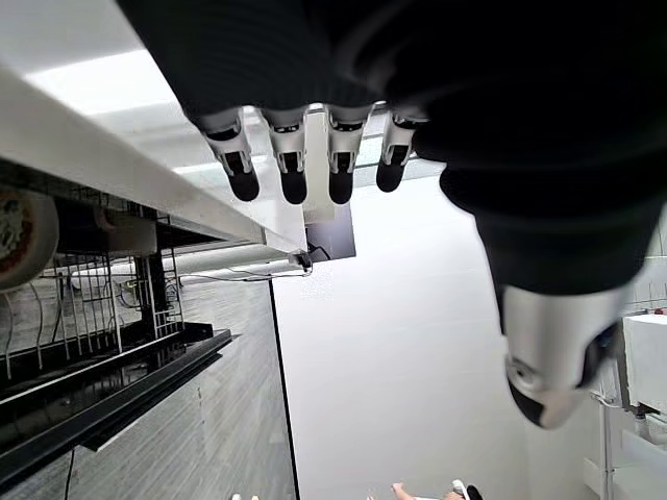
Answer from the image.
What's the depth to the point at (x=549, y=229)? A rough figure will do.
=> 0.06 meters
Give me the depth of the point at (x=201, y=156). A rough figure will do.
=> 0.17 meters
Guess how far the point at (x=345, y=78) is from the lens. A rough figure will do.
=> 0.06 meters
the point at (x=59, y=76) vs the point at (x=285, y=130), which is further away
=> The point at (x=285, y=130)
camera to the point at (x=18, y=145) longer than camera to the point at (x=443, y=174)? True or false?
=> True
